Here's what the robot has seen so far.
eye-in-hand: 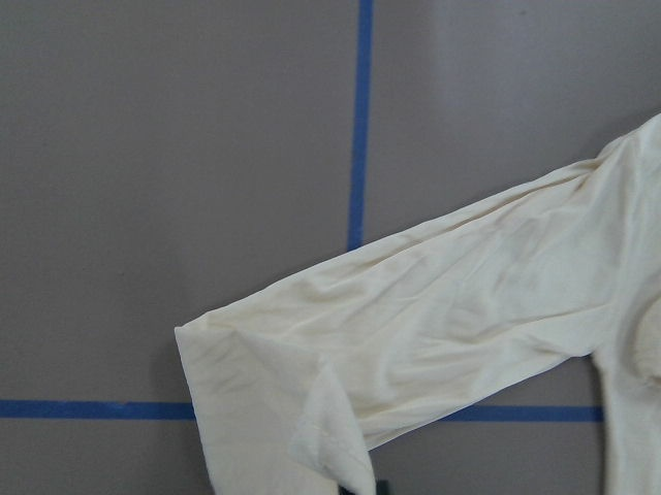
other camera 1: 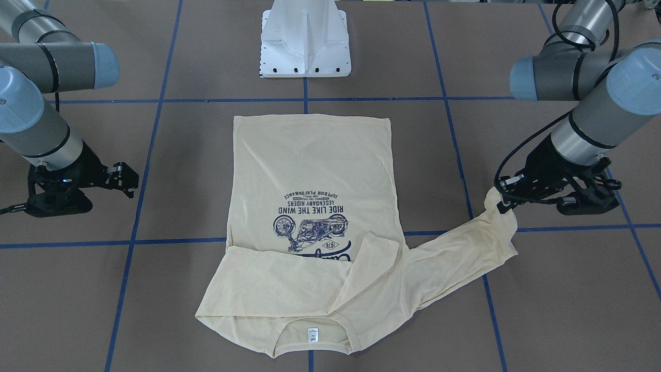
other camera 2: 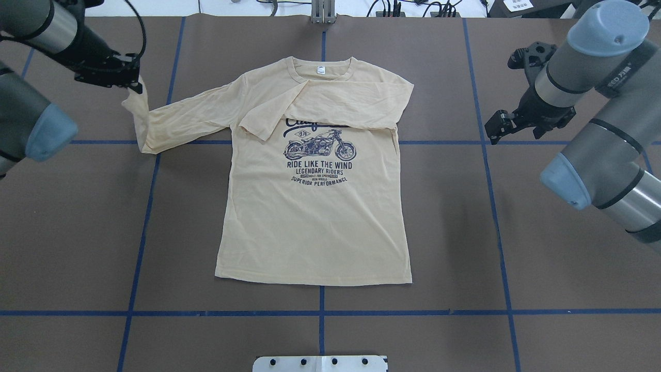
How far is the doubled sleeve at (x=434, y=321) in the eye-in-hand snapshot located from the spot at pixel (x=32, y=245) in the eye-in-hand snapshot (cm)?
25.2 centimetres
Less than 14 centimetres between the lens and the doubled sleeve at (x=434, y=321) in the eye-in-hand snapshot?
no
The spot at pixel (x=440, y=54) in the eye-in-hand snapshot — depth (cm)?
34.5 centimetres
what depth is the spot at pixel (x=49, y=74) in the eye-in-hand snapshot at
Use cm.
30.1 centimetres
